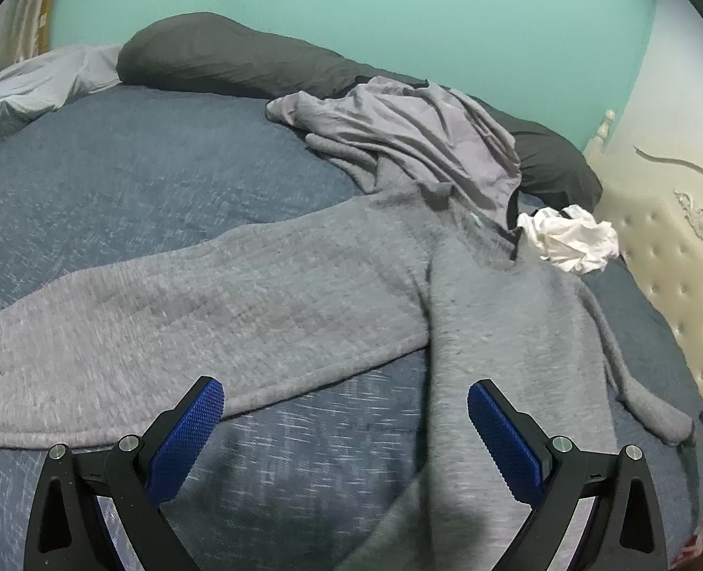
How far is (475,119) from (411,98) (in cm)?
13.7

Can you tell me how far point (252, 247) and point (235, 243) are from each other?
0.016 meters

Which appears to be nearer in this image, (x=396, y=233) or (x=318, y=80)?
(x=396, y=233)

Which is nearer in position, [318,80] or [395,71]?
[318,80]

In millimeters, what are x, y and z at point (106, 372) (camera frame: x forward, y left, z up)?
(138, 157, -55)

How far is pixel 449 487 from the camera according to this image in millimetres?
136

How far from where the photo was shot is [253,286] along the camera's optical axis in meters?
0.216

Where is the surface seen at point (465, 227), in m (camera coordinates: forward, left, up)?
(0.415, -0.169, 0.085)

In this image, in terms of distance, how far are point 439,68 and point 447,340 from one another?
3.572ft

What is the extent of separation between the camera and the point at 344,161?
0.474m

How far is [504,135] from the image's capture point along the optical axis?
481 millimetres

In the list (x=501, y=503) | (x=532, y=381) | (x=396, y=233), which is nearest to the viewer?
(x=501, y=503)

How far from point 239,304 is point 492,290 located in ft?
0.916

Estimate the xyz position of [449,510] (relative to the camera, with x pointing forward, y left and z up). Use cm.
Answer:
(12.5, -5.5, -12.4)

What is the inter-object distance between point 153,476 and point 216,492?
0.363ft

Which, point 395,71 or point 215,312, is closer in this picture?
point 215,312

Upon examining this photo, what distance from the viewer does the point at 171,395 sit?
14.9 centimetres

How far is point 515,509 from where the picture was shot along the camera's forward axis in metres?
0.127

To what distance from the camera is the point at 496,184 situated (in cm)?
51.1

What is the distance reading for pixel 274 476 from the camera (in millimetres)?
151

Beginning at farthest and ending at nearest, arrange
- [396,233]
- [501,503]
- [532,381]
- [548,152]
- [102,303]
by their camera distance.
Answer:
1. [548,152]
2. [396,233]
3. [532,381]
4. [102,303]
5. [501,503]

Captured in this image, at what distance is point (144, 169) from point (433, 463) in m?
0.457

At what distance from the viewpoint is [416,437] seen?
0.663ft
